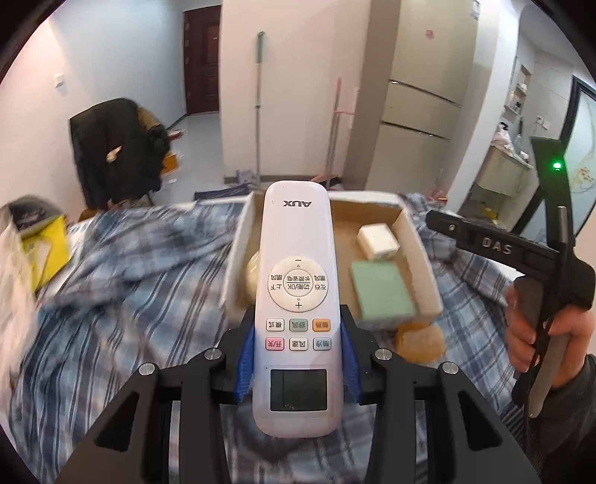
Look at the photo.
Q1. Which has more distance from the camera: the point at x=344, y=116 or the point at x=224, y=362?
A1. point at x=344, y=116

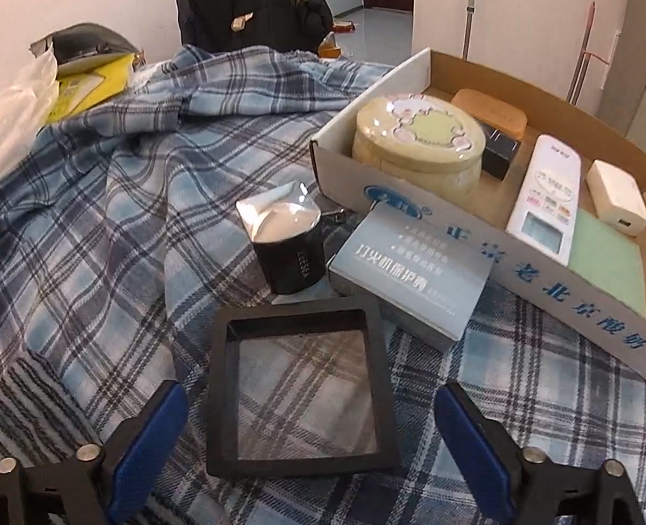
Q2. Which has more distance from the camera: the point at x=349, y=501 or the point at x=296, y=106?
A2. point at x=296, y=106

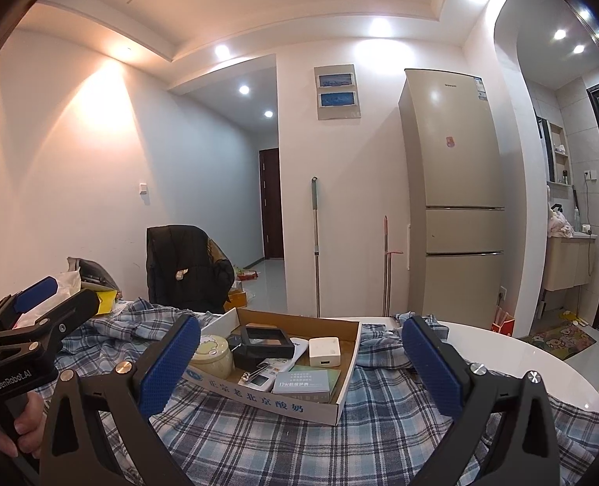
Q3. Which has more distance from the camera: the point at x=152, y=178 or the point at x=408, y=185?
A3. point at x=152, y=178

